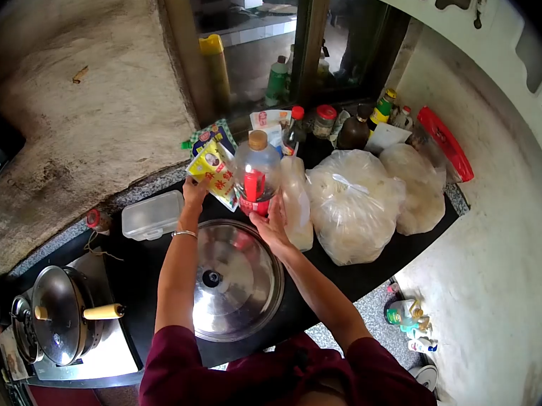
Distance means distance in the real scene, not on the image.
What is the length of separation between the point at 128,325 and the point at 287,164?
683mm

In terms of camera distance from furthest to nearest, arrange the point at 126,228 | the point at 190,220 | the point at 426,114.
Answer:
the point at 426,114 > the point at 126,228 > the point at 190,220

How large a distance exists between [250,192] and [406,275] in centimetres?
127.2

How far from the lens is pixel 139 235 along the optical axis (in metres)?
0.539

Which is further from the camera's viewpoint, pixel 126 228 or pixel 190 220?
pixel 126 228

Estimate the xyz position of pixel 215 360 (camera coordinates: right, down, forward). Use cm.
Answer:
(-14.6, 42.4, 46.0)

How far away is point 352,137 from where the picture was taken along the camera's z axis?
669 mm

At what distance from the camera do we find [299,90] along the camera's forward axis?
0.615 m

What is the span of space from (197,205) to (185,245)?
0.346 ft

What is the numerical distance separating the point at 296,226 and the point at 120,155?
0.513 m

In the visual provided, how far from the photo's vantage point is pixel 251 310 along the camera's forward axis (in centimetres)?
48.9

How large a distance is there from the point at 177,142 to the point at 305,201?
1.271ft

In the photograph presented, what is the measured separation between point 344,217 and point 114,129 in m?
0.583

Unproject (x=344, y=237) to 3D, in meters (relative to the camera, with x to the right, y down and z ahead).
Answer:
(0.166, 0.075, 0.470)

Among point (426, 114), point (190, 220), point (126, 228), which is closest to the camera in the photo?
point (190, 220)

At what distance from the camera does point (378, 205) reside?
0.455 metres

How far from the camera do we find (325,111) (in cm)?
64.4

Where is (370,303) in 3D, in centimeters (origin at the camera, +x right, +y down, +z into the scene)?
(69.9, 67.5, 126.1)

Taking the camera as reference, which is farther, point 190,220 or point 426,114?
point 426,114

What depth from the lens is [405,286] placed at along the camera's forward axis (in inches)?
47.08

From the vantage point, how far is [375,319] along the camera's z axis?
1.213m

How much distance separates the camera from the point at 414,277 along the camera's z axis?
3.566 feet
